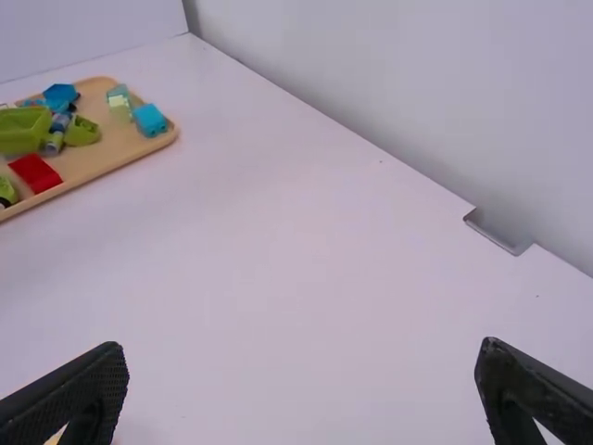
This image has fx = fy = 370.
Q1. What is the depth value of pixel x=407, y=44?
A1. 40.4 cm

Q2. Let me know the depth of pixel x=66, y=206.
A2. 41.5 cm

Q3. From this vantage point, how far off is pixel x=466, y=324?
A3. 30.2 cm

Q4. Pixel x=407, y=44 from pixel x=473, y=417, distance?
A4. 37.1 cm

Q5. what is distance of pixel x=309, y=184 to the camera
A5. 42.9 cm

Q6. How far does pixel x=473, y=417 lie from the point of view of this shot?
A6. 25.3 cm

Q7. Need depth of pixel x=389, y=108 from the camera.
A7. 46.7 cm

